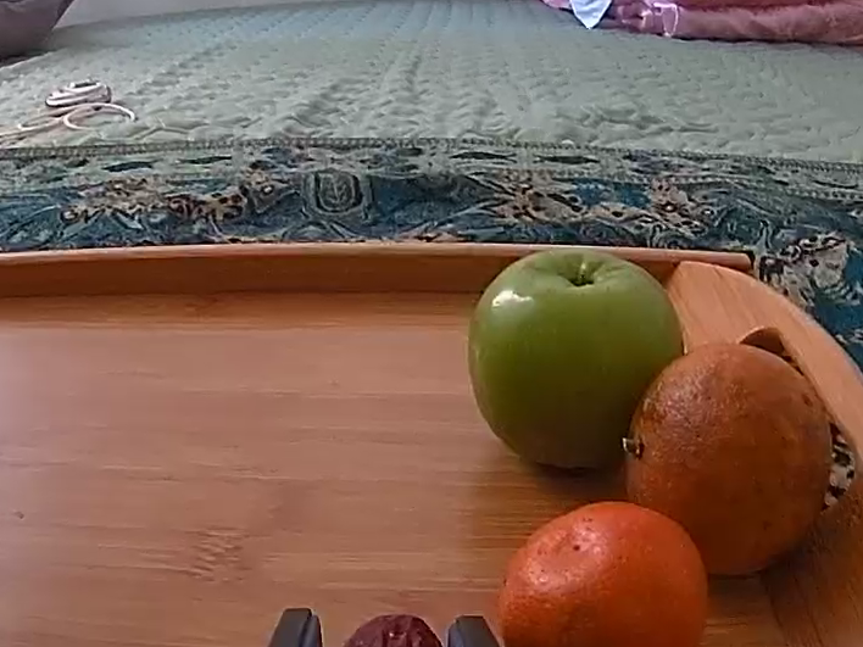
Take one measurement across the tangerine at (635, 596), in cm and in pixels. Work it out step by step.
True span ~ 3.8 cm
Edges: (506, 573), (708, 610)
Apparent span = sqrt((708 - 506)**2 + (610 - 573)**2) = 205 px
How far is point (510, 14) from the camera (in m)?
1.30
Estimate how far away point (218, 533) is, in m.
0.22
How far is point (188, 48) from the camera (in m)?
1.08
